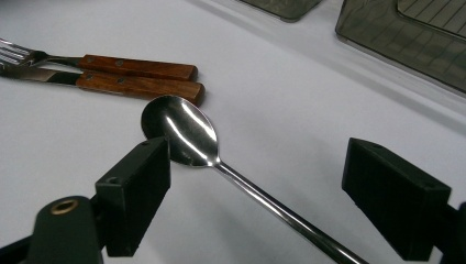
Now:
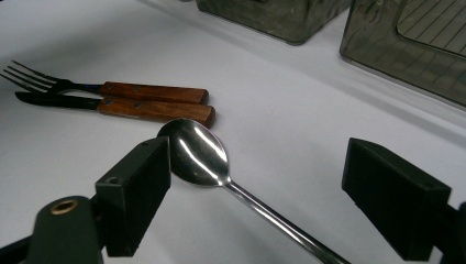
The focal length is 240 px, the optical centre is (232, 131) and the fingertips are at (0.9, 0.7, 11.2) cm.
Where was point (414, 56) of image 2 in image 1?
[412, 36]
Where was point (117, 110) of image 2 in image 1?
[98, 86]
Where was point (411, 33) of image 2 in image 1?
[411, 11]
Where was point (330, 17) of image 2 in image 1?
out of view
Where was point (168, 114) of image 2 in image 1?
[154, 91]
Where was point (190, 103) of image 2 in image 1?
[178, 80]
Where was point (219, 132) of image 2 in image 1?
[208, 111]
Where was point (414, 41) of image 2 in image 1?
[414, 19]
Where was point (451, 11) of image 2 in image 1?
out of view
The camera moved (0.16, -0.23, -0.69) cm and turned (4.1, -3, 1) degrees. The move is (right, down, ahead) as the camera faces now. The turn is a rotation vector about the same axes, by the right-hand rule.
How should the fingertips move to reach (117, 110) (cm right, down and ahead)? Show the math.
In image 1: (98, 86)
Lens distortion: small
With the camera's turn undone = (98, 86) rotated by (-4.1, 3, -1) degrees = (115, 107)
Parallax in y = 107 - 110 = -3 px, too small to triangulate
Depth by eye ≈ 18.4 cm
Right of the camera = (x - centre x) · depth / focal length = (117 - 232) · 18.4 / 240 = -8.8 cm
Down from the camera = (y - centre y) · depth / focal length = (110 - 131) · 18.4 / 240 = -1.6 cm
From the fingertips = (right, down, depth) - fingertips = (-8.8, -1.6, 18.4) - (0.9, 0.7, 11.2) = (-9.7, -2.3, 7.2) cm
Between the fingers? no
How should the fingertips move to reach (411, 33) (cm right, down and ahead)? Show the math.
In image 1: (411, 11)
Lens distortion: small
With the camera's turn undone = (411, 11) rotated by (-4.1, 3, -1) degrees = (423, 24)
Parallax in x = 423 - 411 = 12 px
Pixels from centre = 423 - 232 = 191 px
Depth = (focal length · move right - pixels from centre · move ahead) / parallax = (240 · 0.16 - 191 · (-0.69)) / 12 = (38.4 - (-131.79)) / 12 = 170.19 / 12 = 14.2 cm
Right of the camera = (x - centre x) · depth / focal length = (411 - 232) · 14.2 / 240 = 10.6 cm
Down from the camera = (y - centre y) · depth / focal length = (33 - 131) · 14.2 / 240 = -5.8 cm
From the fingertips = (right, down, depth) - fingertips = (10.6, -5.8, 14.2) - (0.9, 0.7, 11.2) = (9.7, -6.5, 3.0) cm
Between the fingers? no
